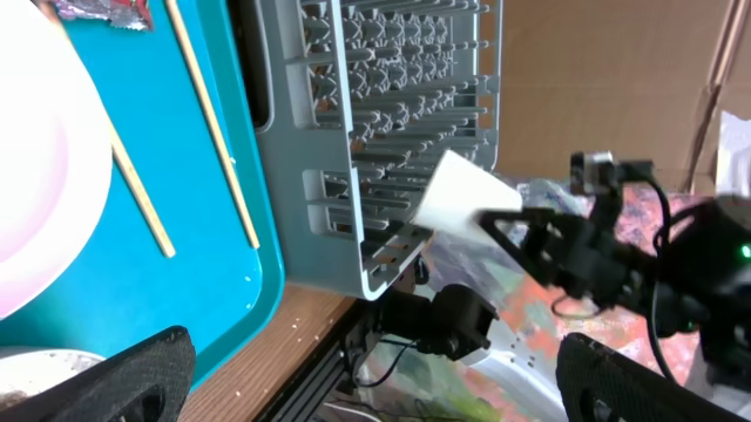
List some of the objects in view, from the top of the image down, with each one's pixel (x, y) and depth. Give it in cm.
cardboard box: [630, 79]; 73.8 cm
gray plastic dish rack: [364, 99]; 46.8 cm
wooden chopstick: [121, 156]; 23.9 cm
blue tray: [121, 291]; 25.4 cm

